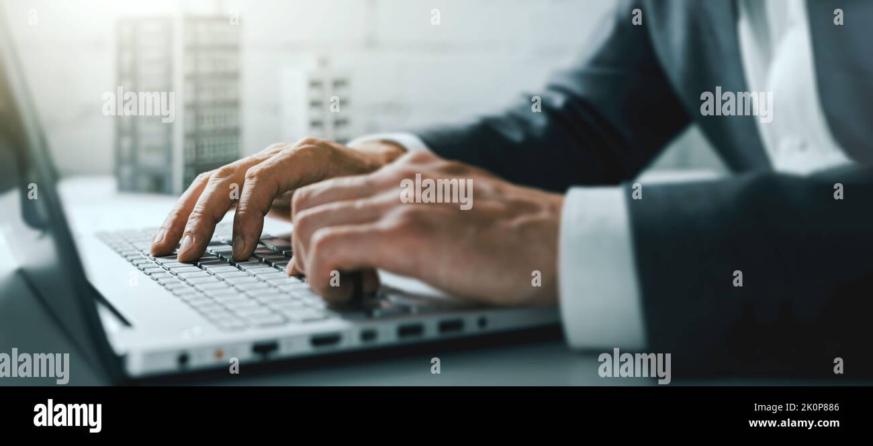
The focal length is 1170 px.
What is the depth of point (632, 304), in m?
0.59
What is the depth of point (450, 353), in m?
0.61
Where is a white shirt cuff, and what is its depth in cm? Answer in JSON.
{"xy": [598, 271], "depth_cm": 59.8}
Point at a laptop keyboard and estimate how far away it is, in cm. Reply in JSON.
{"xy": [233, 282], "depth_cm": 65.0}
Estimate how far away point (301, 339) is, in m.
0.57
